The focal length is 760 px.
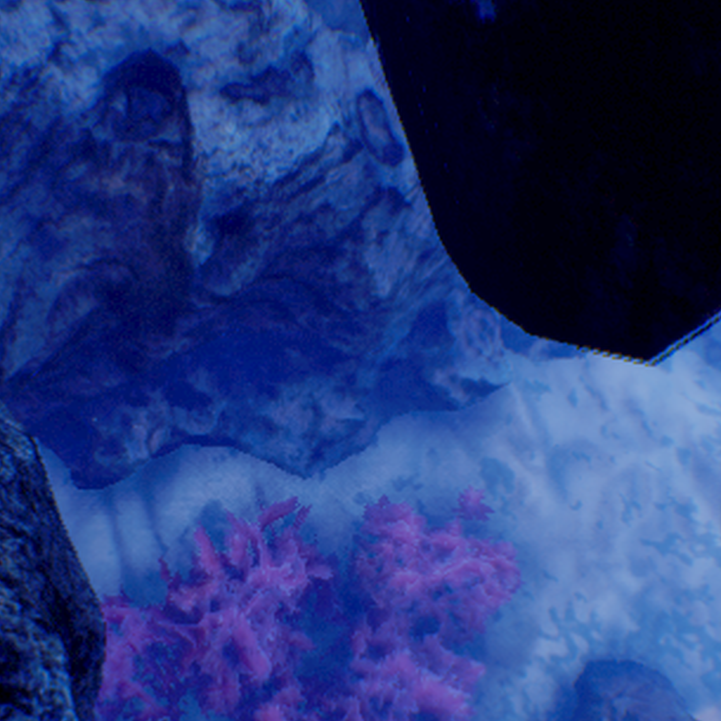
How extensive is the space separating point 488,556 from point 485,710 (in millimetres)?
1599

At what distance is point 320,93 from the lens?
4858mm

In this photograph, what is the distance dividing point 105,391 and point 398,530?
3.22m

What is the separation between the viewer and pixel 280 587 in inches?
257

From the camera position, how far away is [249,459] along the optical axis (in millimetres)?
7398

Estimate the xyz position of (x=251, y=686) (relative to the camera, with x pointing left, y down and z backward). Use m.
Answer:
(0.96, 2.88, -6.23)

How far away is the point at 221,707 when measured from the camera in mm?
6104

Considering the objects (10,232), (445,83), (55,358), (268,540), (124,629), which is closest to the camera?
(445,83)

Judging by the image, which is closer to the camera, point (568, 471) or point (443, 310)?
point (443, 310)

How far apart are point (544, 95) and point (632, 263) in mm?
514

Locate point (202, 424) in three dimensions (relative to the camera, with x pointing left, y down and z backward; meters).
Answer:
(1.47, 0.61, -6.84)

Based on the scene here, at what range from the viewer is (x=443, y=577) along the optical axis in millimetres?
7516

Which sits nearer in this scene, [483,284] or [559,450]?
[483,284]

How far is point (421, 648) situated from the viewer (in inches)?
279

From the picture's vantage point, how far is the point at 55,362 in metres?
5.20

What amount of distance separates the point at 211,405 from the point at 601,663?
500 cm

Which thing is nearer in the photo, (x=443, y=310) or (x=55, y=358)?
(x=55, y=358)

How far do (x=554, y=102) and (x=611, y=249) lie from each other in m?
0.42

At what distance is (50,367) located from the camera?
5.24 meters

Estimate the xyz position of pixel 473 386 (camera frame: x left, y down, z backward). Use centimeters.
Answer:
(-112, 32, -789)

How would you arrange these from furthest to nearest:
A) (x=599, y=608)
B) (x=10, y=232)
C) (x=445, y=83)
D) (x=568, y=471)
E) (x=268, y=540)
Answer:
(x=568, y=471)
(x=599, y=608)
(x=268, y=540)
(x=10, y=232)
(x=445, y=83)

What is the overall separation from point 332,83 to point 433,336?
10.7 ft

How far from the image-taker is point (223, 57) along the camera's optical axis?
464 cm
